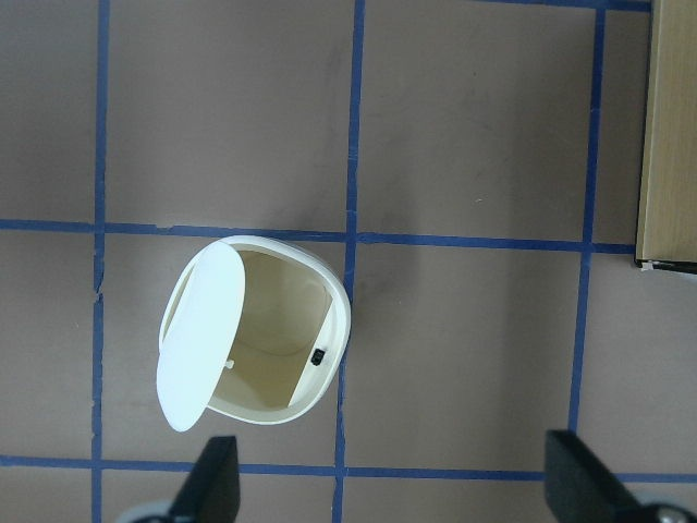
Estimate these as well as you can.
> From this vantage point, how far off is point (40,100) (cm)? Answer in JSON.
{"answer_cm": 47.3}
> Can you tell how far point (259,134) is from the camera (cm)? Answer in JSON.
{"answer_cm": 48.5}
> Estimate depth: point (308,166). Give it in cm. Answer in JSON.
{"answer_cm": 48.8}
